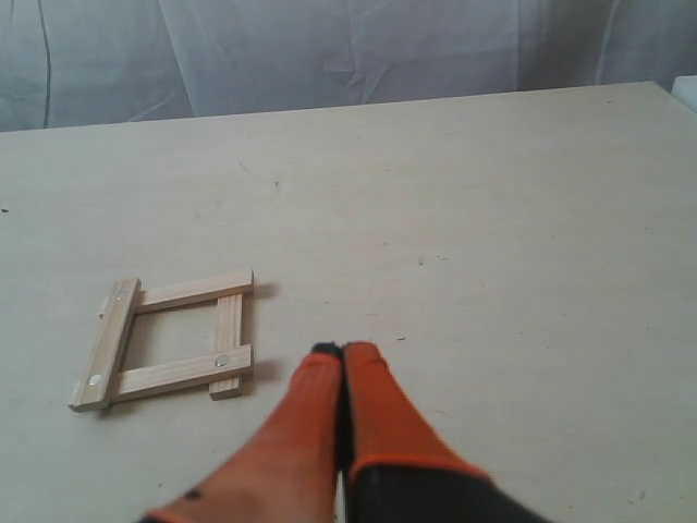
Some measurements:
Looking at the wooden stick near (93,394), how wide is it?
0.021 metres
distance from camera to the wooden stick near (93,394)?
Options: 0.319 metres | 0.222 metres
0.319 metres
